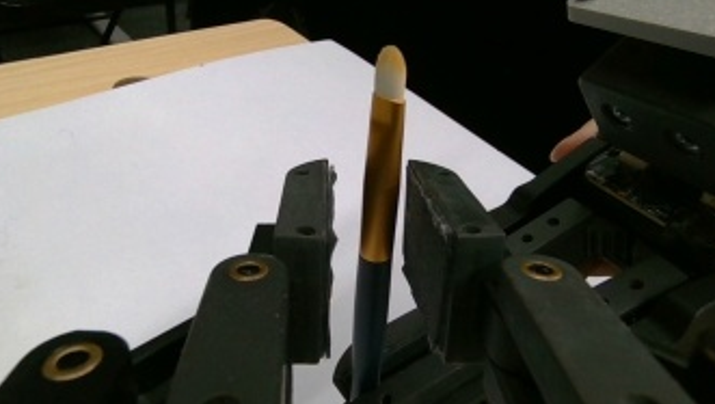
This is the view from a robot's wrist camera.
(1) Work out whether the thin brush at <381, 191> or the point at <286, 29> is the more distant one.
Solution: point at <286, 29>
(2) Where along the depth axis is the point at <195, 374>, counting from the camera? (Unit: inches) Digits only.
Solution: 2.1
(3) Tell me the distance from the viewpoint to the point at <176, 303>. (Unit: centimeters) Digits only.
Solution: 27.1
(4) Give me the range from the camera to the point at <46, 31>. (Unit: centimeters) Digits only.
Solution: 149.5
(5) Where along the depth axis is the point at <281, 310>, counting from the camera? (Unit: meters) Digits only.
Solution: 0.064
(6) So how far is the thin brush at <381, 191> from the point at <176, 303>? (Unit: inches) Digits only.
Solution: 8.6
